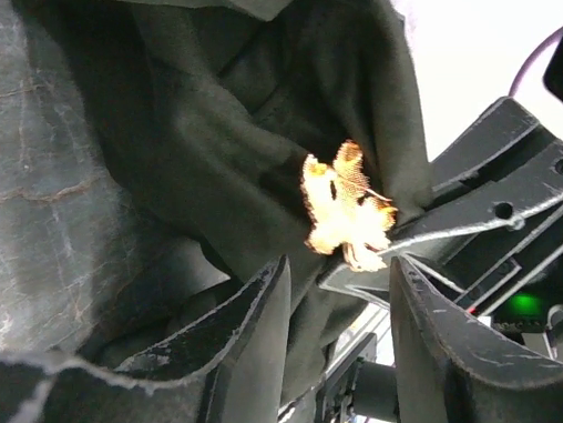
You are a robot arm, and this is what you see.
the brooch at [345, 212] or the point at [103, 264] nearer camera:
The brooch at [345, 212]
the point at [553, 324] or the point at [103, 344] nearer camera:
The point at [103, 344]
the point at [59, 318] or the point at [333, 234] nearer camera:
The point at [333, 234]
